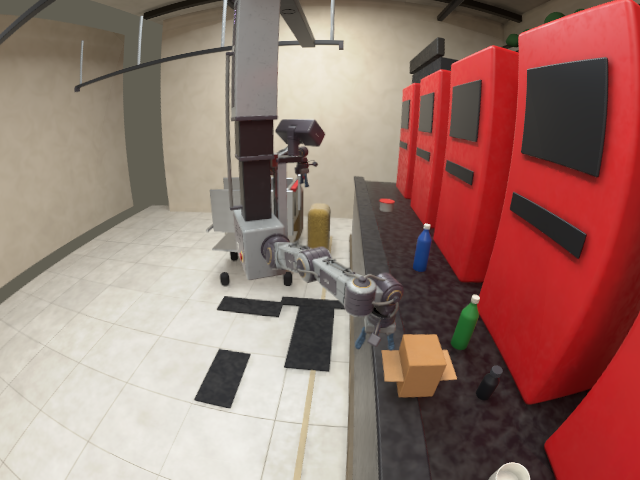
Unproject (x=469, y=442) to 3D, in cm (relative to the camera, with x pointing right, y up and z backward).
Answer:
(44.8, -60.7, -64.0)

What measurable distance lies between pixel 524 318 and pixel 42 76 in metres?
6.342

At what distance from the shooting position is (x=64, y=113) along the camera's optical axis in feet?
11.104

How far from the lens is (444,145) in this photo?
1984 millimetres

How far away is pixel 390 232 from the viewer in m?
2.171

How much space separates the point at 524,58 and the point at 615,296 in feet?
2.933

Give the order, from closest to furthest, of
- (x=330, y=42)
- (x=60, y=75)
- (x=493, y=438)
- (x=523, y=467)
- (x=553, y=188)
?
(x=523, y=467) → (x=493, y=438) → (x=553, y=188) → (x=330, y=42) → (x=60, y=75)

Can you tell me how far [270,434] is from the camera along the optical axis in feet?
4.958

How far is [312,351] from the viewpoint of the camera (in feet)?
7.255

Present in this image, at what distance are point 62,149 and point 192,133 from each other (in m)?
2.565

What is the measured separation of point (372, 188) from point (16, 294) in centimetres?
512.9

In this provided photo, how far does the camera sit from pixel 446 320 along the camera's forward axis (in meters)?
1.201

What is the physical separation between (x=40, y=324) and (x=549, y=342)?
13.266ft

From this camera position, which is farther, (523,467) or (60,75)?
(60,75)

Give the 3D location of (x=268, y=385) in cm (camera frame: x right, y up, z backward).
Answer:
(-37.0, -104.7, -188.7)

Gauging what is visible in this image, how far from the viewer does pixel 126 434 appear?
1303mm

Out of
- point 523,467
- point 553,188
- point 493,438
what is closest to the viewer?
point 523,467

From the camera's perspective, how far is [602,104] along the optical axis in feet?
1.409

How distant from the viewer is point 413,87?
8.555 ft

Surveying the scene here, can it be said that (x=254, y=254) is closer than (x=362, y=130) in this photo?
Yes

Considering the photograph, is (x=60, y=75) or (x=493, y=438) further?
(x=60, y=75)

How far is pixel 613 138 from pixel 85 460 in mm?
2828

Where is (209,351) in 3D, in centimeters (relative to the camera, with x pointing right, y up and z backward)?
(-90.9, -91.8, -215.2)
